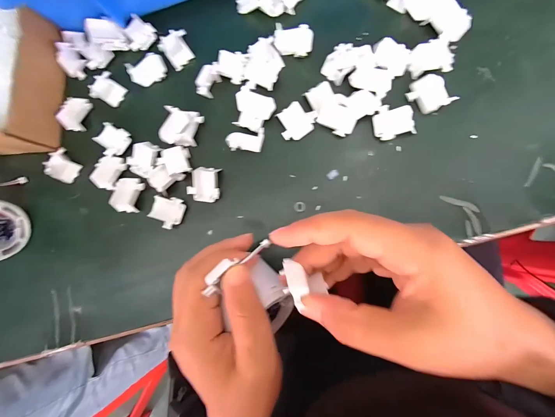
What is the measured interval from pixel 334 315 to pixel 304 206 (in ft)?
0.387

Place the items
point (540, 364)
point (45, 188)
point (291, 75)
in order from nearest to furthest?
point (540, 364)
point (291, 75)
point (45, 188)

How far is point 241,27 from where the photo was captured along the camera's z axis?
26.5 centimetres

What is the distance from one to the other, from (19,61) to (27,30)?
0.115ft

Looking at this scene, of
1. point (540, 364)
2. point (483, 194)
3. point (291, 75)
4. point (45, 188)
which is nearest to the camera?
point (540, 364)

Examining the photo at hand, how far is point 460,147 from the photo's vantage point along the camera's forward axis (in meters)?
0.232

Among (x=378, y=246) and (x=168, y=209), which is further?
(x=168, y=209)

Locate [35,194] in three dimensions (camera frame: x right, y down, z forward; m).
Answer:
(-0.266, -0.016, 0.295)

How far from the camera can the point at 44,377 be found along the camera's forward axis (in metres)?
0.535

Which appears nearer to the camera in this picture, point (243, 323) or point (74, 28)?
point (243, 323)

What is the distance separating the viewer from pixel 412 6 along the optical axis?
0.799 ft

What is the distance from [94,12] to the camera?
0.265 metres

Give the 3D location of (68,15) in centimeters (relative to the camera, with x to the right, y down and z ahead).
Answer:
(-20.2, -18.6, 25.9)

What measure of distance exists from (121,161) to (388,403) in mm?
382

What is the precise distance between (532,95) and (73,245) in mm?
448

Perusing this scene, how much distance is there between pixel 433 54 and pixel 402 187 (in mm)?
119

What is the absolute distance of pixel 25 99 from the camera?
25.0cm

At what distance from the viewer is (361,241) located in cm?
14.0

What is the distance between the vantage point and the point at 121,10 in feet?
0.858

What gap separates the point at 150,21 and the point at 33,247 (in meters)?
0.266

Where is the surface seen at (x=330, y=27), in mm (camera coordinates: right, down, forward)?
(51, -174, 258)

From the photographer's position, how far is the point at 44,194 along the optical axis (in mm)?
296

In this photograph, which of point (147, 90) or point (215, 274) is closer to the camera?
point (215, 274)
